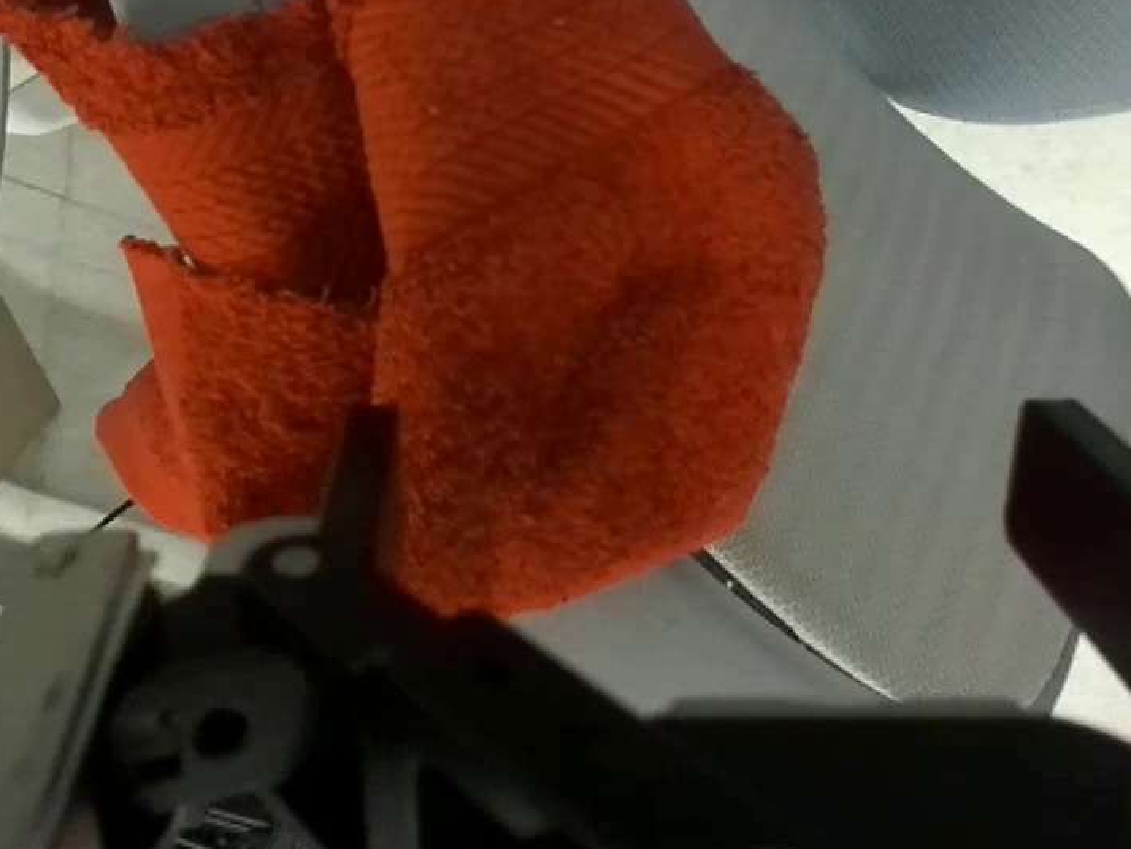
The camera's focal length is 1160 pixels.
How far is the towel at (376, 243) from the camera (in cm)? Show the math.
Actual span ≈ 14.6 cm
Edges: (142, 321), (784, 109)
Apparent span = √((784 - 142)² + (321 - 109)²) = 676 px
Distance = focal length · actual span / apparent span = 1160 · 14.6 / 676 = 25.1 cm
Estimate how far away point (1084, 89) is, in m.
0.634
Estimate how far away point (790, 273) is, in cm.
24.6
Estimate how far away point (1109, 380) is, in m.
0.441
